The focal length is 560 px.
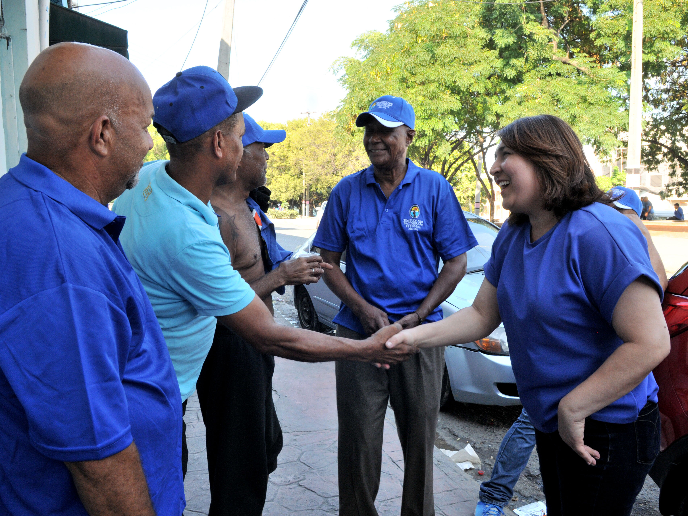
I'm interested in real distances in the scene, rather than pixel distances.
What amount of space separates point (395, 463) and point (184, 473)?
61.2 inches

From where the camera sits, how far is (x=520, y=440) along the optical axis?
10.7 feet

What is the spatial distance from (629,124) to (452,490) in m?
12.3

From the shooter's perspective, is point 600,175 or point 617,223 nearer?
point 617,223

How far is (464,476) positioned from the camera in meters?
3.77

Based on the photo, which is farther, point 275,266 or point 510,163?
point 275,266

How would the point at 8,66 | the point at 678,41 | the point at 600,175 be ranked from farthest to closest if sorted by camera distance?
the point at 600,175
the point at 678,41
the point at 8,66

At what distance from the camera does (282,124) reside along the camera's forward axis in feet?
230

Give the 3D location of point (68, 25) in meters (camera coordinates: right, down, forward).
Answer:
(-3.92, -3.30, 7.96)

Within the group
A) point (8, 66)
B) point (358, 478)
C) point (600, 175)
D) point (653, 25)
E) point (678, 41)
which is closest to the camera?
point (358, 478)

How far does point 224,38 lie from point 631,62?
1037cm

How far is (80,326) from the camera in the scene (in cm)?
105

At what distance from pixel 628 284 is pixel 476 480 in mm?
2608

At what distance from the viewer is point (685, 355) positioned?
8.21 ft

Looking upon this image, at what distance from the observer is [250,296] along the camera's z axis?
196 cm

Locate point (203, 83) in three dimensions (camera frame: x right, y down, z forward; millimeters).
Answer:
(-526, -654, 2104)

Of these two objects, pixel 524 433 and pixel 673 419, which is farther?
pixel 524 433

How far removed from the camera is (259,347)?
205cm

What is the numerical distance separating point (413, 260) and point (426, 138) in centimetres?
1514

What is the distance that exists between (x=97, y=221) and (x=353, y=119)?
1780 cm

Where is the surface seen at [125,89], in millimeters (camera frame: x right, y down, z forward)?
(-508, -391, 1300)

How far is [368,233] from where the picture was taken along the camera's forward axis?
2.98 metres

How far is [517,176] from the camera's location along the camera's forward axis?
2.01 meters
